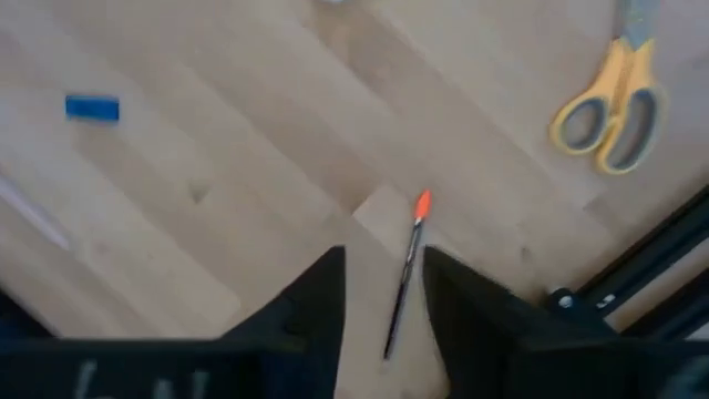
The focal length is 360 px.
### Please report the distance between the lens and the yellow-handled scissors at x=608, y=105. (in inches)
11

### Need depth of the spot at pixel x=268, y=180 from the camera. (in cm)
33

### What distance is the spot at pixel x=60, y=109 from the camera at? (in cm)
34

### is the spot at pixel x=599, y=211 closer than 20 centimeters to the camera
No.

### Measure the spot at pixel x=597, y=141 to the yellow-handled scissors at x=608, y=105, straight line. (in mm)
28

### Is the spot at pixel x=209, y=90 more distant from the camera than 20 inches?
No.

